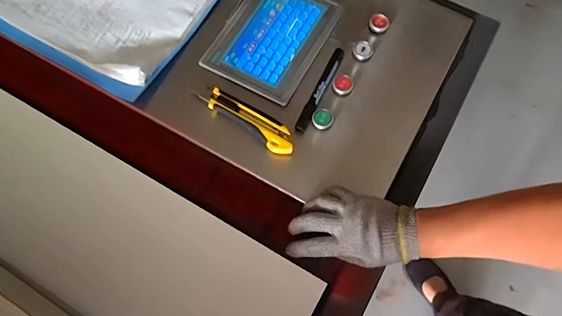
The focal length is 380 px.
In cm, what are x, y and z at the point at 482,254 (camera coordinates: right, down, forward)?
(20.5, 9.9, 38.9)

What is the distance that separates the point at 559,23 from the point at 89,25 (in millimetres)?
1634

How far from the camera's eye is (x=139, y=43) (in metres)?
0.564

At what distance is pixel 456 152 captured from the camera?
134.0 centimetres

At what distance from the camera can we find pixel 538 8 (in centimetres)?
146.8

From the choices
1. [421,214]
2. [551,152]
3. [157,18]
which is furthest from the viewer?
[551,152]

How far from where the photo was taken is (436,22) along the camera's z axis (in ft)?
1.879

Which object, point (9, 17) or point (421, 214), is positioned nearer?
point (421, 214)

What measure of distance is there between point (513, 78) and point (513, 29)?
8.35 inches

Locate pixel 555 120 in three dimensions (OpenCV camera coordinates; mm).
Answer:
(955, -129, 1330)

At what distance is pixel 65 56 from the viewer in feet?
1.830

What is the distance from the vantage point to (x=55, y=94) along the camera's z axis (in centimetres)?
54.4

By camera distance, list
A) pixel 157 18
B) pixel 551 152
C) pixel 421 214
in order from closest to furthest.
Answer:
pixel 421 214 → pixel 157 18 → pixel 551 152

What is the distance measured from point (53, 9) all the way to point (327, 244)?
0.541 metres

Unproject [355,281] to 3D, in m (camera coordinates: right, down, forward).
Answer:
(0.091, 0.151, 0.468)

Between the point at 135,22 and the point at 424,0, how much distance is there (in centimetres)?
44.2

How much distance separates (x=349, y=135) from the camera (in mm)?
517

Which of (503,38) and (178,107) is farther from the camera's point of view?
(503,38)

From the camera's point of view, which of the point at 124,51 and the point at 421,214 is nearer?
the point at 421,214

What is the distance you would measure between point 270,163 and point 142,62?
0.747 ft

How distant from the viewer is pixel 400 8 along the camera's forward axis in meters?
0.580

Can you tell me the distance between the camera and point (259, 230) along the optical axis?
1.581ft

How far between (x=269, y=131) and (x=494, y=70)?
1.206m
